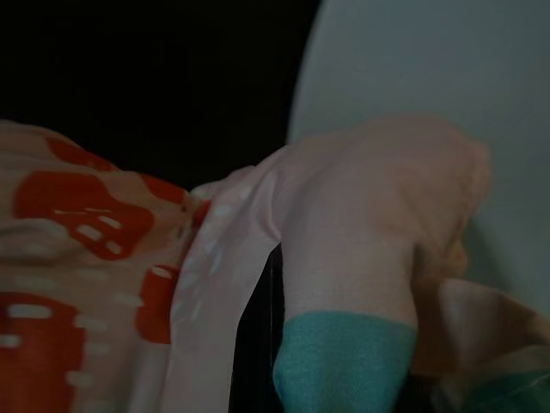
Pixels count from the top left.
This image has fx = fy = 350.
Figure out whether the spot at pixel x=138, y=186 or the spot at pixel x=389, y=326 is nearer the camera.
Of the spot at pixel x=389, y=326 and the spot at pixel x=138, y=186, the lower depth value goes to the spot at pixel x=389, y=326.
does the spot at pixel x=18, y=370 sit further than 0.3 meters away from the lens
Nope
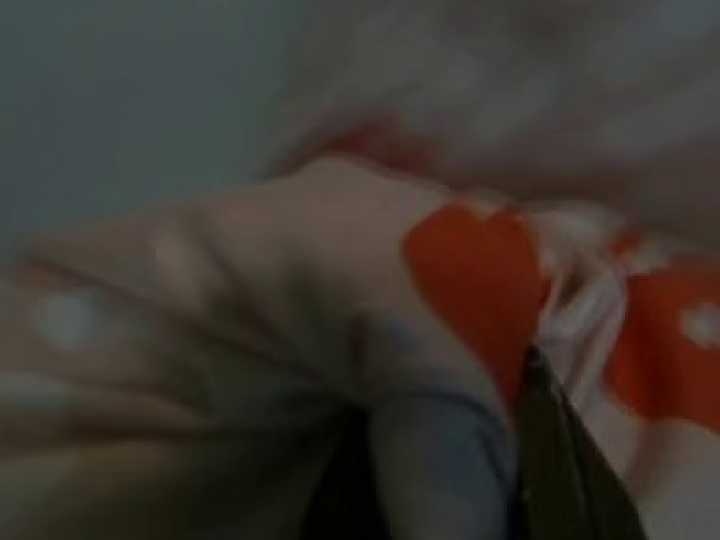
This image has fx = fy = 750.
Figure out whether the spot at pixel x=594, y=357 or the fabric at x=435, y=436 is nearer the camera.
Of the fabric at x=435, y=436 and the spot at pixel x=594, y=357, the lower depth value goes to the fabric at x=435, y=436.
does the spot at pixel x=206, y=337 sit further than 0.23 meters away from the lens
Nope
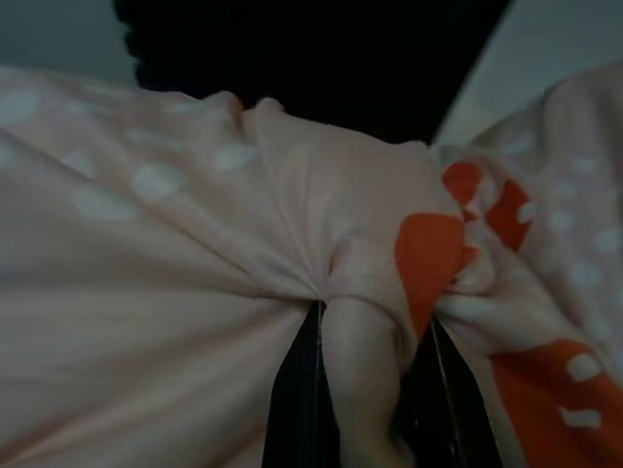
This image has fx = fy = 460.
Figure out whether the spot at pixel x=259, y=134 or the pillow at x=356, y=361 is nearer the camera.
Of the pillow at x=356, y=361 and the spot at pixel x=259, y=134, the lower depth value goes to the pillow at x=356, y=361.
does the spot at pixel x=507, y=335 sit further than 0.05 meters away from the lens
Yep
